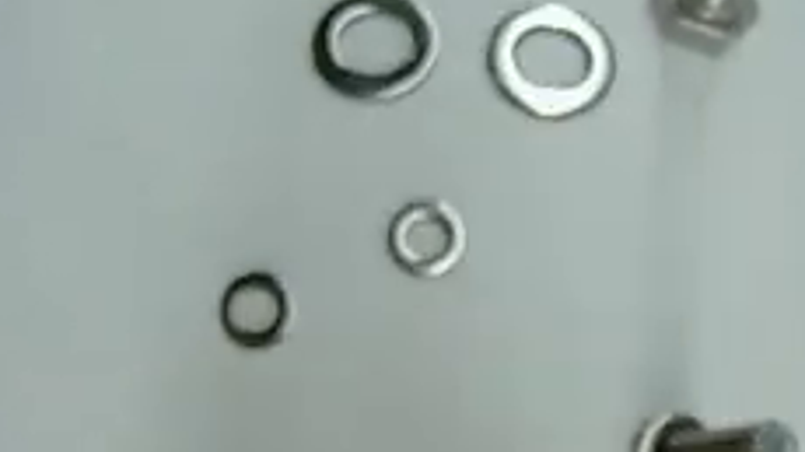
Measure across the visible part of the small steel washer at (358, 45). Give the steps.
Physical span ≈ 3.4 cm
Endpoints: (313, 45), (435, 45)
Apparent span = 435 − 313 = 122 px
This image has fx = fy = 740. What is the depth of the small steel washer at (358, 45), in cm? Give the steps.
Distance = focal length × physical span / apparent span = 740 × 3.4 / 122 = 20.6 cm
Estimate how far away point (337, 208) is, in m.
0.186
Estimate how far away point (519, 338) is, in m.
0.181
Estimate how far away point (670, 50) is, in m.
0.208
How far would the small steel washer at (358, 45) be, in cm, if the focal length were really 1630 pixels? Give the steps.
Distance = focal length × physical span / apparent span = 1630 × 3.4 / 122 = 45.4 cm
